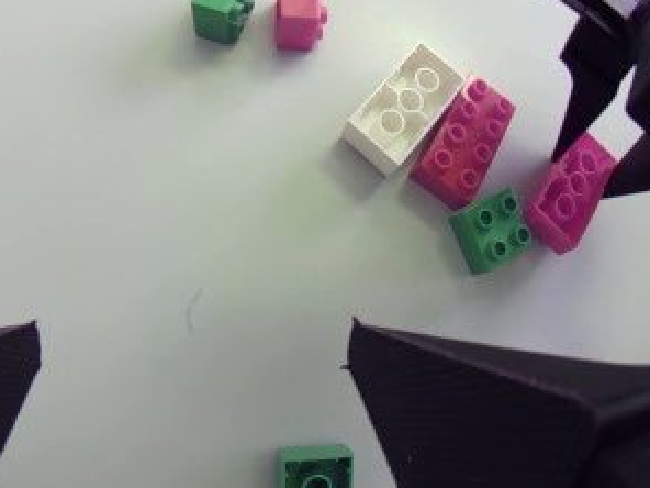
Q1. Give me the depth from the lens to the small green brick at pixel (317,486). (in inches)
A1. Maybe 8.1in.

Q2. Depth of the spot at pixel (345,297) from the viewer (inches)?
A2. 9.2in, roughly.

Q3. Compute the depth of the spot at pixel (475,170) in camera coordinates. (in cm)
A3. It's roughly 23.6cm from the lens.

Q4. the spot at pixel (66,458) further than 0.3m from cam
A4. no

